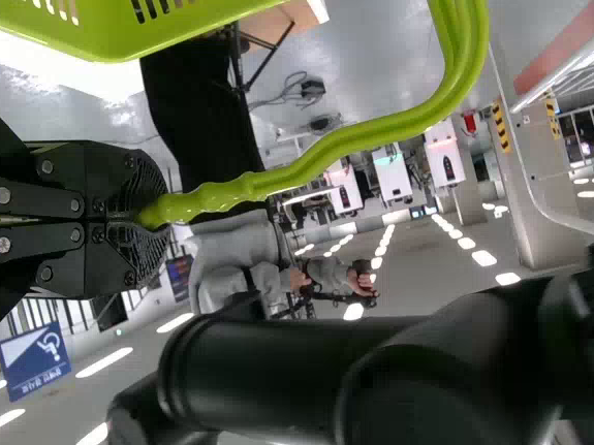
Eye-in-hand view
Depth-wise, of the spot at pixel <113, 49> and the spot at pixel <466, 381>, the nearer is the spot at pixel <466, 381>.
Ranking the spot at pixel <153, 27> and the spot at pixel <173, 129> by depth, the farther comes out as the spot at pixel <173, 129>.
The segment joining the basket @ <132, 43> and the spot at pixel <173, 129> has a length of 116.7 cm.
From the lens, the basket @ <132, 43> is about 37.5 cm away.
